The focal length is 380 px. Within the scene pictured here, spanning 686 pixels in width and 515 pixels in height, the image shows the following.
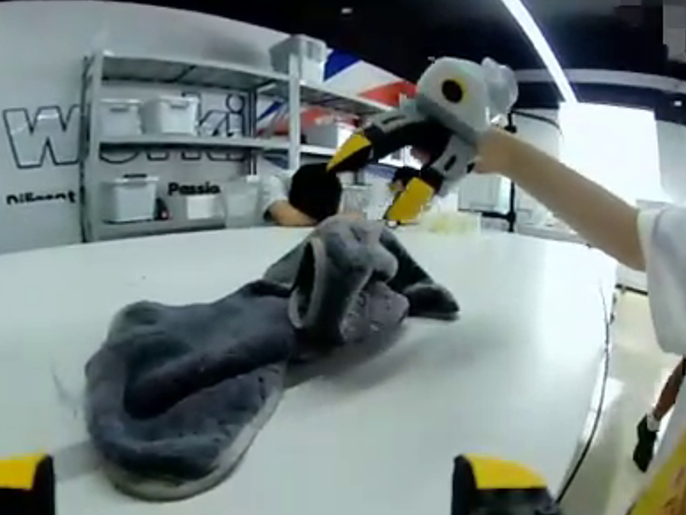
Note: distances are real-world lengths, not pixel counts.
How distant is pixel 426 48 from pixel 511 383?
16.248 feet

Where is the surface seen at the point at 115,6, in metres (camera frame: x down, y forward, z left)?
(-2.044, 2.017, 1.615)

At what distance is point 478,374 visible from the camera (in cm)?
32.3

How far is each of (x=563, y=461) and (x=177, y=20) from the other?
3457mm

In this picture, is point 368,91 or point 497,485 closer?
point 497,485

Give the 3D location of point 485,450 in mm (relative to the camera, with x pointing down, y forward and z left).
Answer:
(121, 208, -99)

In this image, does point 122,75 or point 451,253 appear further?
point 122,75

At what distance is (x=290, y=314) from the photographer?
1.031ft

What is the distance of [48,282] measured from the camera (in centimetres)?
51.9

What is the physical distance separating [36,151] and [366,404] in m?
2.63

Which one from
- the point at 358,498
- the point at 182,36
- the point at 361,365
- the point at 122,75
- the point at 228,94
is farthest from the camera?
the point at 228,94

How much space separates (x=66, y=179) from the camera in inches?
77.32

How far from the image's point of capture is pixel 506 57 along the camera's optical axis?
4.34m

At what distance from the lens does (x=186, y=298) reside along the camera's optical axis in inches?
19.43

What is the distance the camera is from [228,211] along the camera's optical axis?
7.583ft

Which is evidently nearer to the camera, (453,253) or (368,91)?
(453,253)

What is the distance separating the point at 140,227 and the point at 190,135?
68.1 centimetres

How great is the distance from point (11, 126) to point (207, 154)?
1541 mm

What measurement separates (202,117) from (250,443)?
3.19 m

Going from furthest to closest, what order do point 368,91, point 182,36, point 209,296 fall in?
point 368,91, point 182,36, point 209,296

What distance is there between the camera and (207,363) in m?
0.24

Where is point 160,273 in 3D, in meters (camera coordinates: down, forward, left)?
(0.026, 0.641, 0.342)

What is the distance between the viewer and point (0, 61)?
141.3cm
